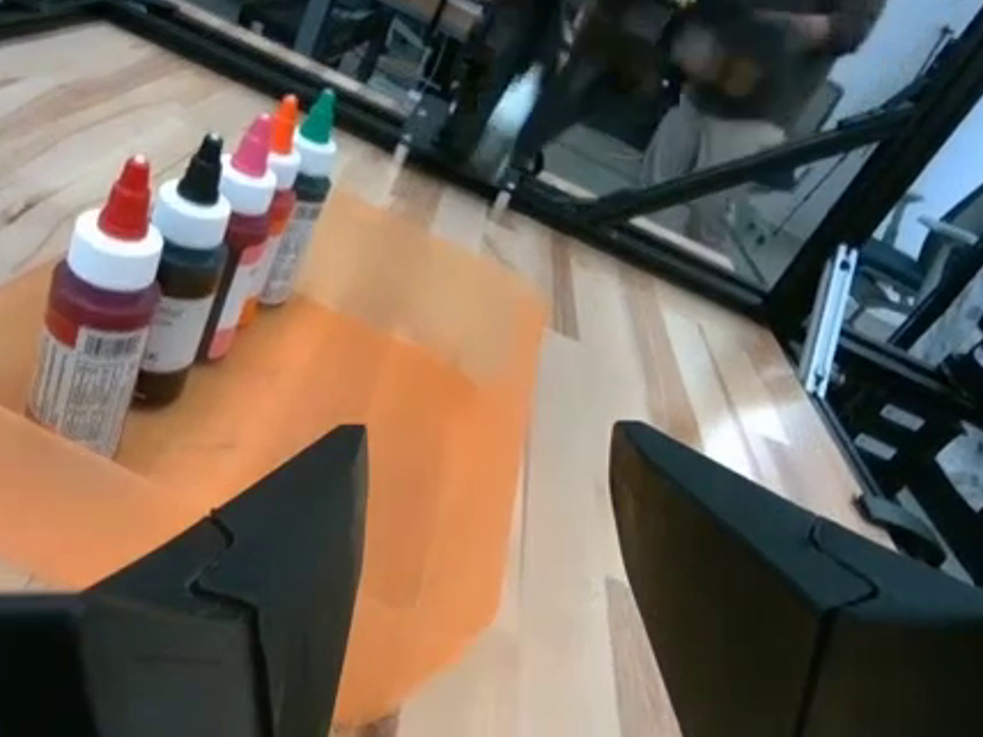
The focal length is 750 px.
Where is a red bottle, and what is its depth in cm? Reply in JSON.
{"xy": [246, 182], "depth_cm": 31.0}
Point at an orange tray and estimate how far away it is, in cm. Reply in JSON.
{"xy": [400, 347], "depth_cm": 44.7}
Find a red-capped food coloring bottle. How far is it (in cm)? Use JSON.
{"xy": [104, 285], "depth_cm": 23.6}
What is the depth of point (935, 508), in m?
2.48
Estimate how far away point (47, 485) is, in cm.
21.5
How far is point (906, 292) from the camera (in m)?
3.06
